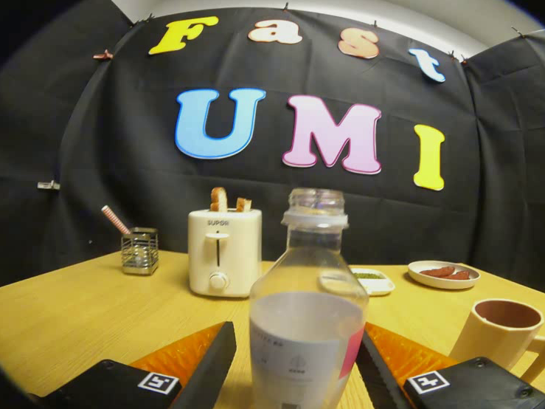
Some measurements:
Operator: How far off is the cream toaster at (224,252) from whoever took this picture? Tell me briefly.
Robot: 38.0 centimetres, roughly.
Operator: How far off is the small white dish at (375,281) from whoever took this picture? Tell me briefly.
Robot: 46.9 centimetres, roughly.
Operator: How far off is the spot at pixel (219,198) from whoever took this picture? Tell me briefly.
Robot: 46.8 centimetres, roughly.
